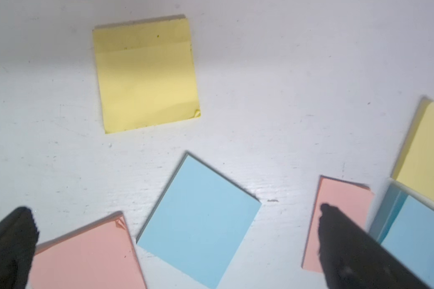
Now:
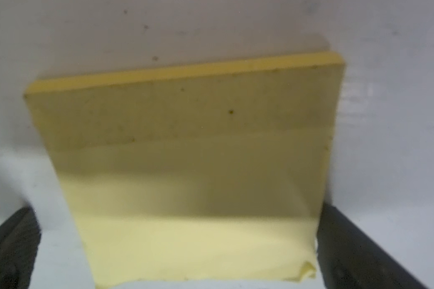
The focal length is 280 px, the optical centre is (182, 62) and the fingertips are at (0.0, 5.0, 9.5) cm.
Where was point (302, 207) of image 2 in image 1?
[189, 73]
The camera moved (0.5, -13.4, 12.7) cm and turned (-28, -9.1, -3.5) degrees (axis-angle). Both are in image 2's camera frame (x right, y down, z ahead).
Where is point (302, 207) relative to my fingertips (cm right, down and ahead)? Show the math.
Match in image 1: (189, 73)
Lens distortion: small
Without the rotation = (189, 73) rotated by (28, 9.1, 3.5) degrees = (242, -72)
Parallax in y = -72 - 207 = -279 px
Pixels from centre = -72 - 62 = -134 px
Depth = (focal length · move down - pixels from centre · move ahead) / parallax = (280 · (-13.4) - (-134) · 12.7) / (-279) = (-3752 - (-1701.8)) / (-279) = -2050.2 / (-279) = 7.3 cm
Right of the camera ≈ 3.1 cm
Down from the camera ≈ 3.6 cm
Offset = (right, down, depth) - fingertips = (3.1, 3.6, 7.3) - (0.0, 5.0, 9.5) = (3.1, -1.4, -2.2) cm
Would closing now pinch that exact spot? no
